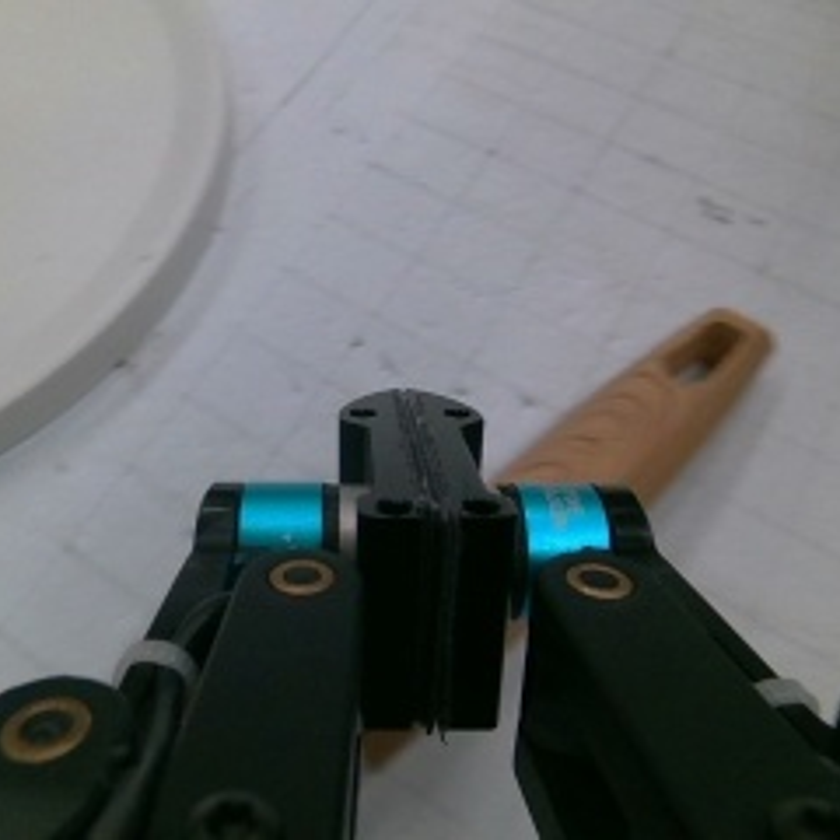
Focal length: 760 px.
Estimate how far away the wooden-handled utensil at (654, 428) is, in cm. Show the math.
Physical size ≈ 2.2 cm
Edges: (607, 382), (687, 461)
Size in the image = √((687 - 607)² + (461 - 382)²) = 112 px
Distance from the camera = focal length × physical size / size in the image = 760 × 2.2 / 112 = 14.9 cm
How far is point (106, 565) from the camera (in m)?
0.148
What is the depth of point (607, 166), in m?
0.191
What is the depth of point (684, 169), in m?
0.190
